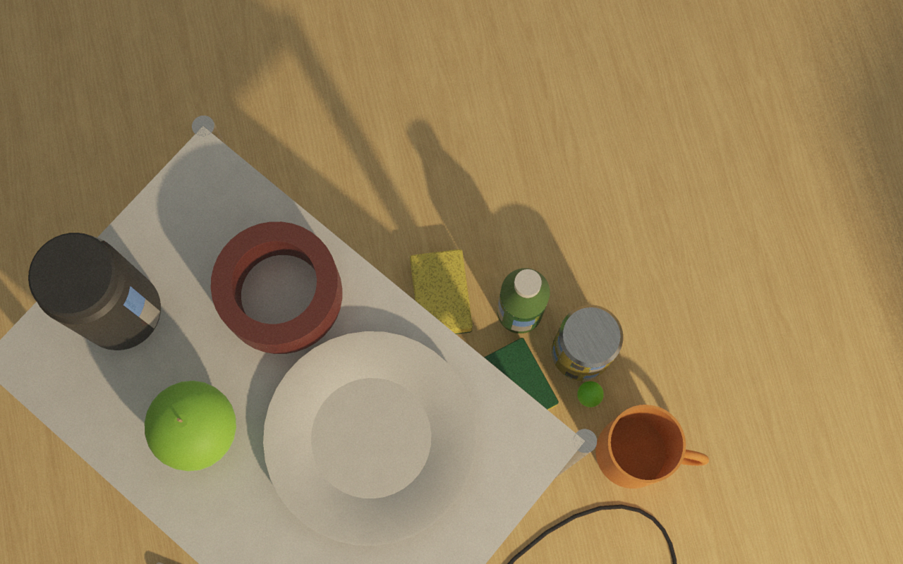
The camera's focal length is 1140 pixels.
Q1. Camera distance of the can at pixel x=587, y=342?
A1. The distance from the camera to the can at pixel x=587, y=342 comes out to 4.3 ft.

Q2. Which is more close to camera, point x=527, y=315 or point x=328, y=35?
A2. In this photo, of point x=527, y=315 and point x=328, y=35, the one closer to the camera is point x=527, y=315.

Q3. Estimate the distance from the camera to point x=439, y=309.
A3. The depth of point x=439, y=309 is 4.6 ft.

